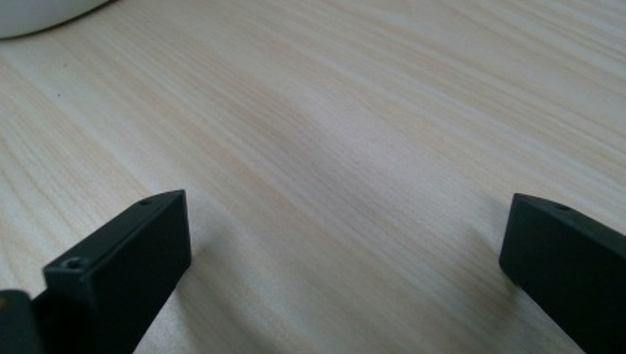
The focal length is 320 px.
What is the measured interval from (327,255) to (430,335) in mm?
36

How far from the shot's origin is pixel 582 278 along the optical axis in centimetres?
6.2

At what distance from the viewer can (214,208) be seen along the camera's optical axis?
105 millimetres

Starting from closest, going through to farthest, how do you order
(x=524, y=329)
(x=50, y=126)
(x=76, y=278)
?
1. (x=76, y=278)
2. (x=524, y=329)
3. (x=50, y=126)

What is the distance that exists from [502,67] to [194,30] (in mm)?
133

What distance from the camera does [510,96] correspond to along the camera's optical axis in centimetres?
12.5

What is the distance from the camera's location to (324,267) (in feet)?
0.318

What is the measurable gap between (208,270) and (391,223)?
2.31 inches

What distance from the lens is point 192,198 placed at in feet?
0.350

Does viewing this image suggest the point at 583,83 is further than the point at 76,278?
Yes

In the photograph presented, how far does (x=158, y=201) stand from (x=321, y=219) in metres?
0.049

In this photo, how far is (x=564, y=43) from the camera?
0.452 feet

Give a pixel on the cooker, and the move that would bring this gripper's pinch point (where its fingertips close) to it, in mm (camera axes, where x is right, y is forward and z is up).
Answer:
[37,15], offset (-122, 20, 73)

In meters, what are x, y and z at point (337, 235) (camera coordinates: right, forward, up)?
(0.008, 0.101, -0.018)

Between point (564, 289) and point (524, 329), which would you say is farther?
point (524, 329)

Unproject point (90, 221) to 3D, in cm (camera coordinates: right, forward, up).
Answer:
(-7.2, 10.3, -1.5)

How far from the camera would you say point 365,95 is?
0.412 ft

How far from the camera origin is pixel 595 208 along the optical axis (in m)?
0.105
